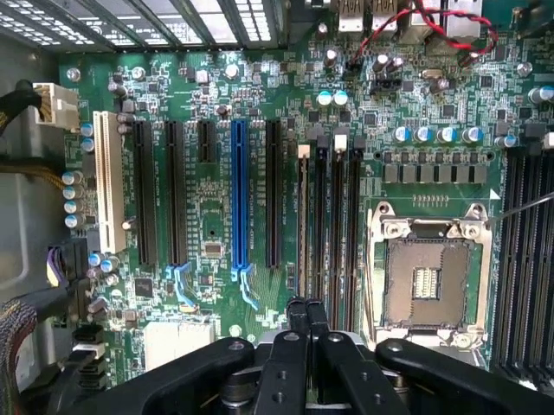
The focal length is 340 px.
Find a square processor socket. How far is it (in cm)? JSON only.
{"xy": [428, 270], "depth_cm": 21.1}
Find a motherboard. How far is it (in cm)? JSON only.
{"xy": [247, 181], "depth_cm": 21.0}
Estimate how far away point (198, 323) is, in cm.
22.0
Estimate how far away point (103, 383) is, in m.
0.23
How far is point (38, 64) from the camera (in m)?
0.20
